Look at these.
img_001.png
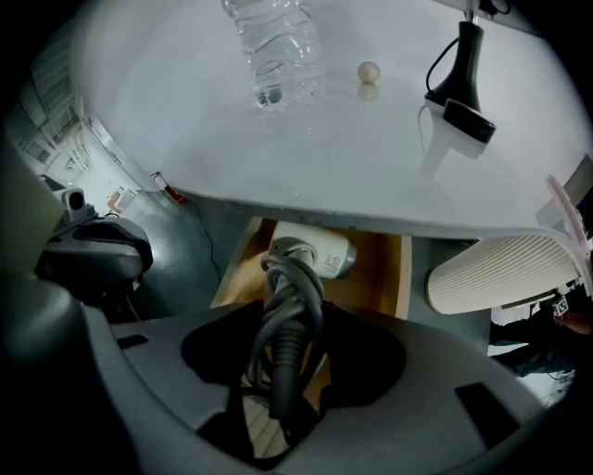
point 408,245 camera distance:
15.0 cm
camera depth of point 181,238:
116.5 cm
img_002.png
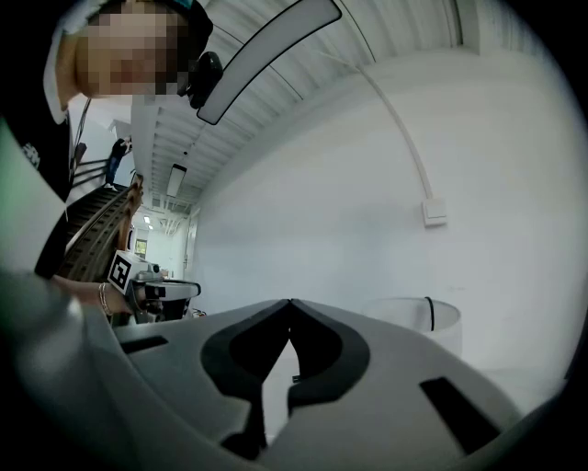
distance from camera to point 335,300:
56.8 cm
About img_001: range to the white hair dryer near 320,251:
15.3 cm
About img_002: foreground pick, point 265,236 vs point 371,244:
Point 371,244
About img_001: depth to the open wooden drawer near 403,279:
13.3 cm
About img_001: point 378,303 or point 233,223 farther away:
Point 233,223
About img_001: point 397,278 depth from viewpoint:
14.0 cm
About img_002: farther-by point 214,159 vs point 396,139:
130.6 cm
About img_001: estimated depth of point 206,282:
92.8 cm
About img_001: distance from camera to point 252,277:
21.1 cm
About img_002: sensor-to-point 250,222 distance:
110.8 cm
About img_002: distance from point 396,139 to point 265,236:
93.7 cm
